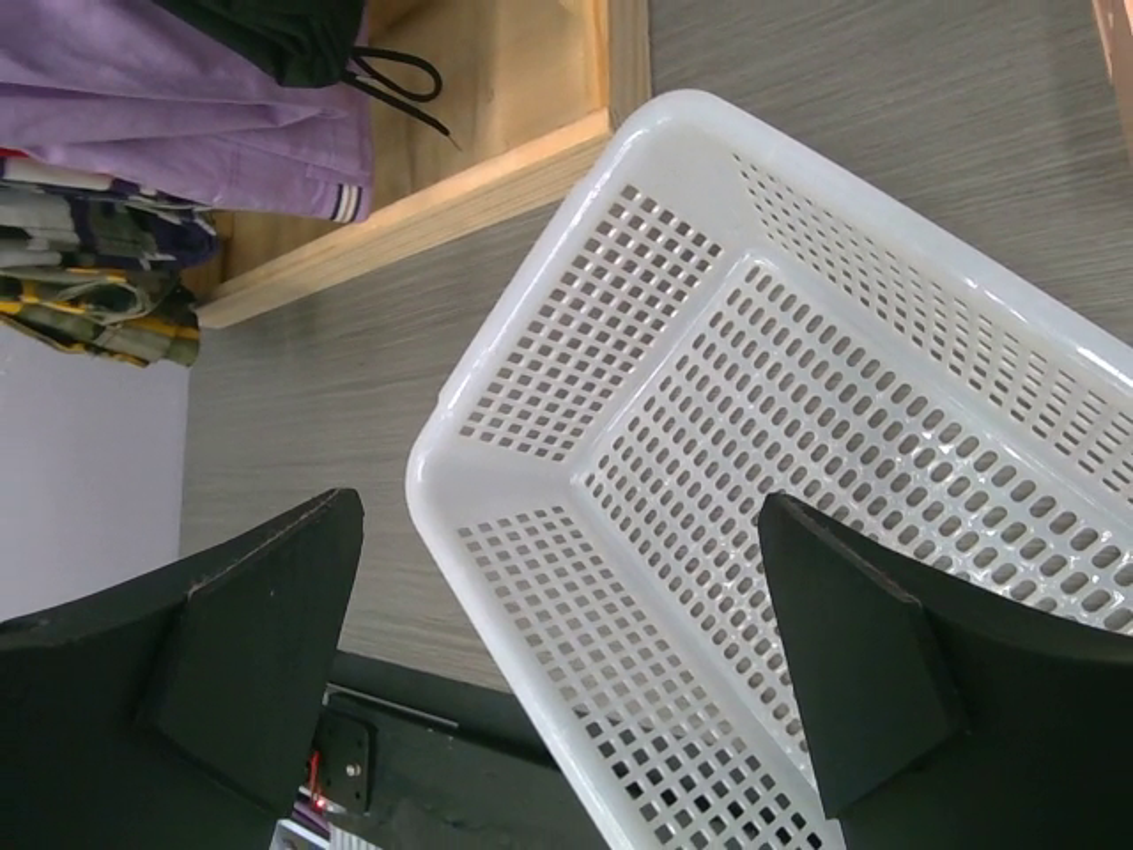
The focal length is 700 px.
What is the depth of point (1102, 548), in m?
0.28
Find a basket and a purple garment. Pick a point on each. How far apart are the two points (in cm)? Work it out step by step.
Basket: at (730, 326), depth ~ 39.2 cm
Purple garment: at (135, 98), depth ~ 36.8 cm
Gap in the image plane ~ 34.5 cm
Depth gap = 39.2 - 36.8 = 2.4 cm
Straight-line distance = sqrt(gap in the image plane**2 + depth gap**2) = sqrt(34.5**2 + 2.4**2) = 34.6 cm
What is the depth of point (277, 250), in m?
0.69
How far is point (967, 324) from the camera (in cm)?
25.7
